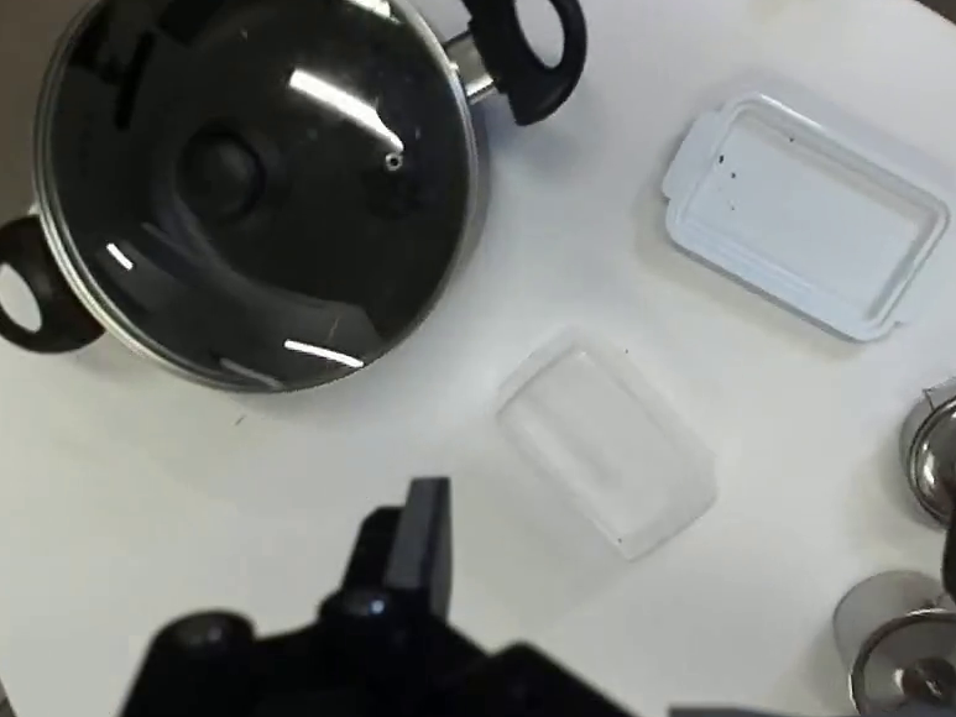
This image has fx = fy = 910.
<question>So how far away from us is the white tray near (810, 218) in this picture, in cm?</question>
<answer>roughly 57.5 cm</answer>
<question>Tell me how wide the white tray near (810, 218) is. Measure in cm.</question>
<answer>roughly 10.5 cm</answer>
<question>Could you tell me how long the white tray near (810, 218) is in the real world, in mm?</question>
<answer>roughly 171 mm</answer>
